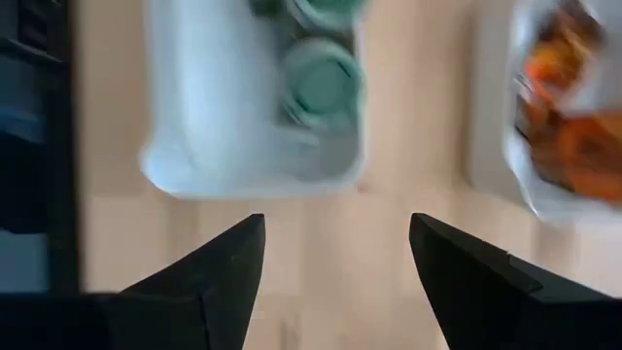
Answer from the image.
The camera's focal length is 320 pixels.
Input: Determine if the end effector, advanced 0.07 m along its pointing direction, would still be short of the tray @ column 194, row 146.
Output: Yes.
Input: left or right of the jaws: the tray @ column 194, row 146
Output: Left.
